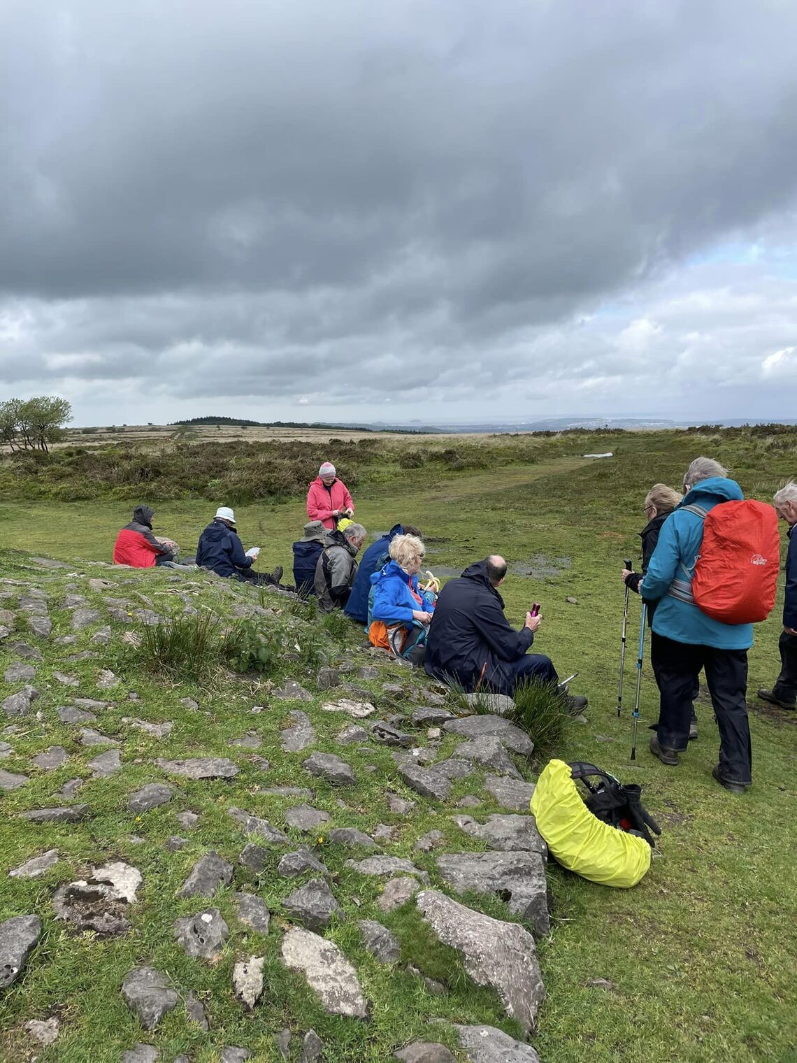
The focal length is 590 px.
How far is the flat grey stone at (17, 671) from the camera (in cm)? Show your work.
Endpoints: (4, 673), (35, 671)
True size ≈ 24.3 cm
Size in pixels = √((35 − 4)² + (673 − 671)²) = 31 px
Distance from the camera = focal length × true size ÷ size in pixels = 590 × 24.3 ÷ 31 = 462.5 cm
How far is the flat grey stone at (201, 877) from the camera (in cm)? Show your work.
Endpoints: (213, 852), (185, 898)
True size ≈ 25.4 cm
Size in pixels = √((213 − 185)² + (898 − 852)²) = 54 px
Distance from the camera = focal length × true size ÷ size in pixels = 590 × 25.4 ÷ 54 = 277.5 cm
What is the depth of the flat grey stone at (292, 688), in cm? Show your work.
Endpoints: (272, 693), (312, 695)
True size ≈ 34.5 cm
Size in pixels = √((312 − 272)² + (695 − 693)²) = 40 px
Distance from the camera = focal length × true size ÷ size in pixels = 590 × 34.5 ÷ 40 = 508.9 cm
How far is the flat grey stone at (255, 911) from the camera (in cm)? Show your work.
Endpoints: (253, 894), (253, 931)
True size ≈ 16.5 cm
Size in pixels = 931 − 894 = 37 px
Distance from the camera = focal length × true size ÷ size in pixels = 590 × 16.5 ÷ 37 = 263.1 cm
